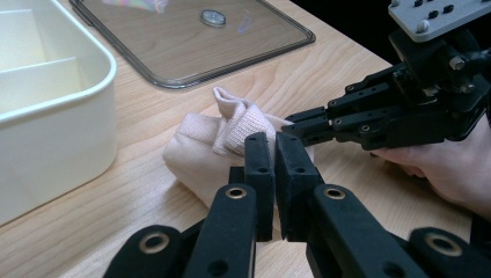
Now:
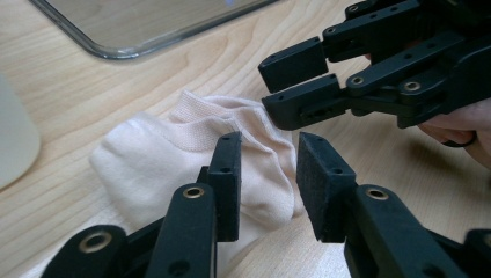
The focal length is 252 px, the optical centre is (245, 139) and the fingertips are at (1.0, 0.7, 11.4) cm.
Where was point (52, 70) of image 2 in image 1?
[120, 92]
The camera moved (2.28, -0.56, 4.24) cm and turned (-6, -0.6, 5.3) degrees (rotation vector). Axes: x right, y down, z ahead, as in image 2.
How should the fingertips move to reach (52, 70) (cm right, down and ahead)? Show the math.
Match in image 1: (120, 92)
Lens distortion: small
With the camera's turn undone = (120, 92) rotated by (6, 0.6, -5.3) degrees = (115, 76)
Parallax in x = 115 - 52 = 63 px
Pixels from centre = 115 - 245 = -130 px
Depth = (focal length * move right - pixels from centre * move ahead) / parallax = (252 * 2.28 - (-130) * 4.24) / 63 = (574.56 - (-551.2)) / 63 = 1125.76 / 63 = 17.9 cm
Right of the camera ≈ -13.9 cm
Down from the camera ≈ -5.0 cm
From the fingertips = (right, down, depth) - fingertips = (-13.9, -5.0, 17.9) - (1.0, 0.7, 11.4) = (-14.9, -5.7, 6.5) cm
Between the fingers? no
